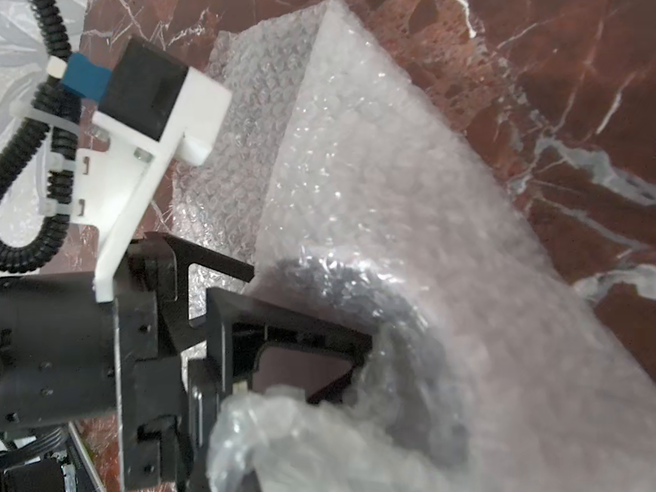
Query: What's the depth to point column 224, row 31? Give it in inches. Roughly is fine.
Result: 12in
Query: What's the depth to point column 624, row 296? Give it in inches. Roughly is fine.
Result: 7in
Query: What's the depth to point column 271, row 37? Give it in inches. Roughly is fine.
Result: 11in
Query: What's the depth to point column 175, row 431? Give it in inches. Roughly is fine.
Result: 5in
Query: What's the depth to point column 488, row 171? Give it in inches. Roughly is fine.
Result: 8in
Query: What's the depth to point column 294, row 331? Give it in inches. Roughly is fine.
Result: 5in
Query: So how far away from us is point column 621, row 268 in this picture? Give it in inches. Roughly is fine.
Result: 7in
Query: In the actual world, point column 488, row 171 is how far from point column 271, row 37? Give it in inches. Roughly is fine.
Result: 6in
